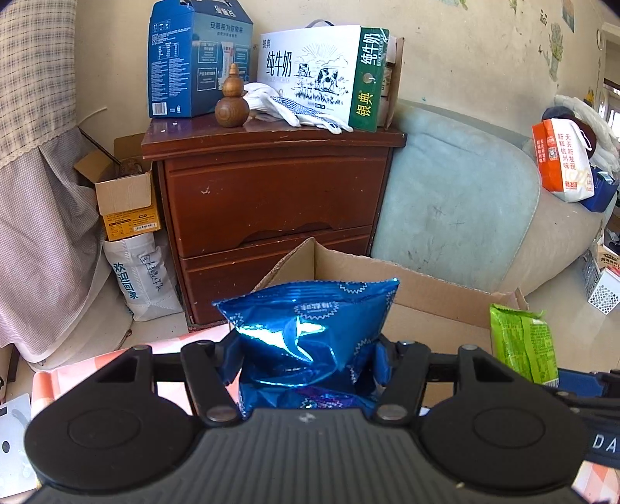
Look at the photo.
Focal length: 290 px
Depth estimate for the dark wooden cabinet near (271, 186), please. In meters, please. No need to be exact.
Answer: Looks like 0.49m.
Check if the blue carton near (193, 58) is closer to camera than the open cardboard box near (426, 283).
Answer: No.
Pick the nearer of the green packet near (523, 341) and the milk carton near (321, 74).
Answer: That's the green packet.
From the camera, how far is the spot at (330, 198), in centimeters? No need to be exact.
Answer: 56cm from the camera.
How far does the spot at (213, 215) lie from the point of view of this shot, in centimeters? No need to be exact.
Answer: Its depth is about 47cm.
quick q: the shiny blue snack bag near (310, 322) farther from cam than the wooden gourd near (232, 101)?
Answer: No.
